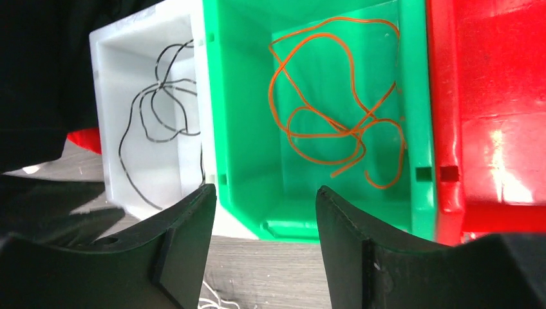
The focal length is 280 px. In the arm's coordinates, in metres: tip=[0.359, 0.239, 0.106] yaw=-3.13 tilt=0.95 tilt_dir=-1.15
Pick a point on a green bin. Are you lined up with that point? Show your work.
Green bin: pixel (270, 180)
Going straight down, the gripper lands at: (316, 177)
Offset right in the image ≈ -0.030 m
Offset up in the image ≈ -0.002 m
Image right, in the arm's axes = (cos(yaw), sin(yaw)) = (cos(-3.13), sin(-3.13)) = (-1.000, -0.012)
Image up, in the arm's axes = (-sin(yaw), cos(yaw)) = (0.012, -1.000)
Move = offset right × image right + offset up × image up = -0.030 × (-1.000, -0.012) + (-0.002) × (0.012, -1.000) = (0.030, 0.002) m
New position = tip + move = (0.359, 0.239) + (0.030, 0.002) = (0.389, 0.241) m
Length of the move = √(0.030² + 0.002²) = 0.030 m
Lined up (within 0.02 m)? 0.030 ≥ 0.02, so no
